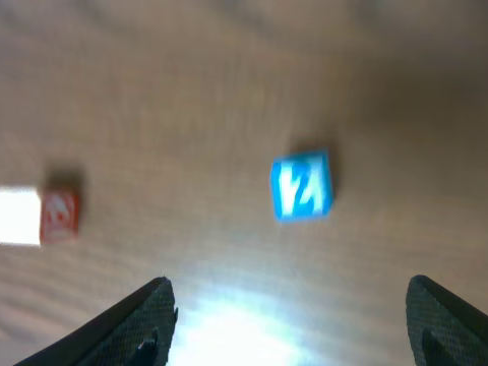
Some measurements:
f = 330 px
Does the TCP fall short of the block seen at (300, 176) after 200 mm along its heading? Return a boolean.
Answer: False
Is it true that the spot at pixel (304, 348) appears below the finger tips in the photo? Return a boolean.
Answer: True
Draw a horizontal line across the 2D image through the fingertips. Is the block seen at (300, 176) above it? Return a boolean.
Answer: True
